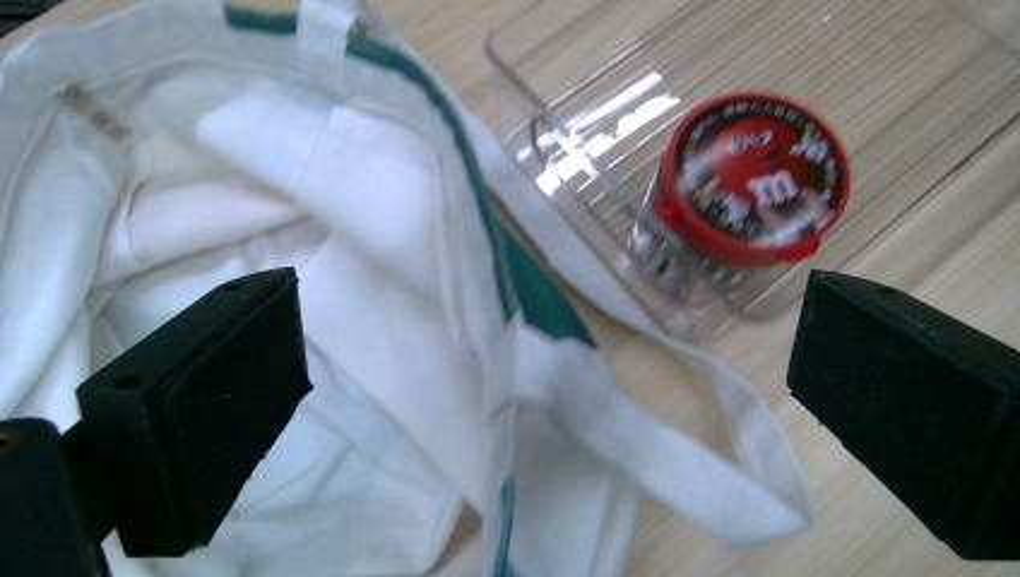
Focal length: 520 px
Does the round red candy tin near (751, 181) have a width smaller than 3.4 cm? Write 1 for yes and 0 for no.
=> 0
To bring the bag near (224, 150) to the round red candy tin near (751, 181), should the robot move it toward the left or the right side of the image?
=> Right
